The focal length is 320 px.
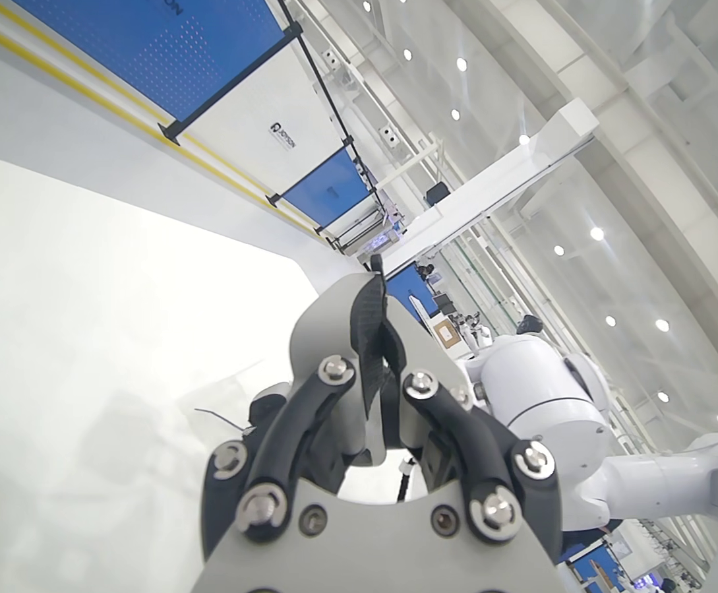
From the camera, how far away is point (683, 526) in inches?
150.71

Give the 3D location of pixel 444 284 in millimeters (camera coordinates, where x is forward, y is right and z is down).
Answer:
(6060, 1661, -234)

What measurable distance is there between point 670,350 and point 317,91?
224.07 inches

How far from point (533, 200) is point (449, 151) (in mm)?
1626

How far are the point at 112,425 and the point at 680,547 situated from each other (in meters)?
6.807

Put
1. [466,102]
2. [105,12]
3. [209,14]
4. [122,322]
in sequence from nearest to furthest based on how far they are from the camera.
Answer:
[122,322] → [105,12] → [209,14] → [466,102]

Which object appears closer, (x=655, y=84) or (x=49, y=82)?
(x=49, y=82)

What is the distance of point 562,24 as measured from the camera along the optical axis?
120.30 inches

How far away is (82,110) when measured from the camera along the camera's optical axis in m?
1.554

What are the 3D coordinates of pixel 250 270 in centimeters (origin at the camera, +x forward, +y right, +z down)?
(59.2, -19.9, -4.8)

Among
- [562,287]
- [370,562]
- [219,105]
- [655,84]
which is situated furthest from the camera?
[562,287]

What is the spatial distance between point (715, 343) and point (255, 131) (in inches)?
229.94

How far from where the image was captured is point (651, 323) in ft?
13.744

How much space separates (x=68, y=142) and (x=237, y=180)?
1578 millimetres

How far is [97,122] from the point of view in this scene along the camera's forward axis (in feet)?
5.306

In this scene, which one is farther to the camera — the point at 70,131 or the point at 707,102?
the point at 707,102

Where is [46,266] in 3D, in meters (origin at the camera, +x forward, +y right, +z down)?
(0.256, -0.253, -0.024)

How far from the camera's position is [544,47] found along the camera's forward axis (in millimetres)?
3134

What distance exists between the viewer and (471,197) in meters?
4.002

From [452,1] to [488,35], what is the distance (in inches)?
27.59

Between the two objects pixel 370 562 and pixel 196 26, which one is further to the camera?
pixel 196 26

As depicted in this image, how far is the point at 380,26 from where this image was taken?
17.108 ft

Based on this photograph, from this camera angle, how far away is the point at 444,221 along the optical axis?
415.5 centimetres
